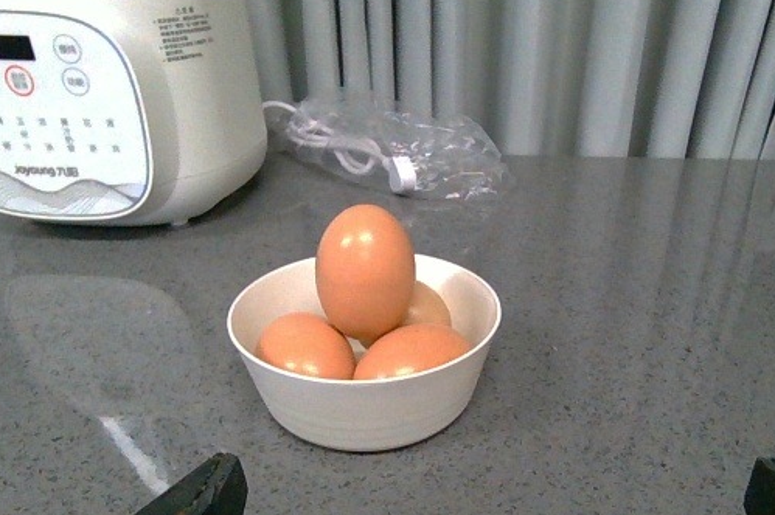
Euclidean distance to the white bowl @ (376, 413) from fingertips (centimetres):
13.7
the top egg @ (365, 258) sideways correction (centimetres; count left as positive):
3.7
camera-to-top egg @ (365, 258) distance (centimetres):
25.1
